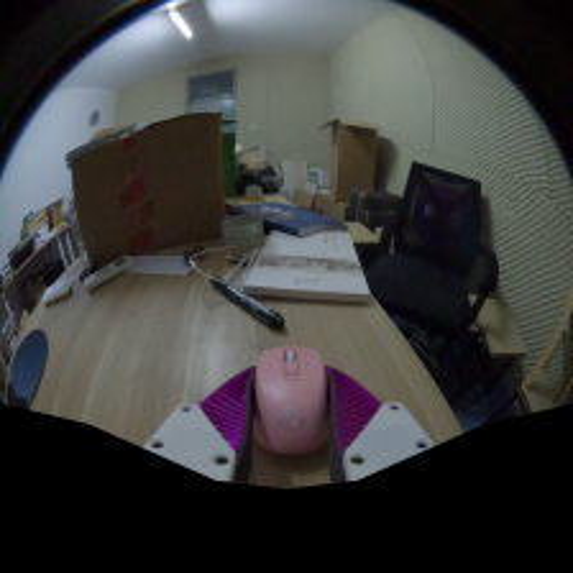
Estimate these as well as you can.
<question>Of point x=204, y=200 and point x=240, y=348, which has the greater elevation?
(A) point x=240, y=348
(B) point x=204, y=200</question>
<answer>B</answer>
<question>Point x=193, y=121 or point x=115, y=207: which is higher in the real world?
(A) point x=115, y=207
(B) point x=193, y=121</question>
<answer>B</answer>
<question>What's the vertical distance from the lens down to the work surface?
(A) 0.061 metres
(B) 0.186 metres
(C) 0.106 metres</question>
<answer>B</answer>
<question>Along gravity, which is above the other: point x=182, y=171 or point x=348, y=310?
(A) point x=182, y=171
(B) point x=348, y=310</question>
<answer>A</answer>
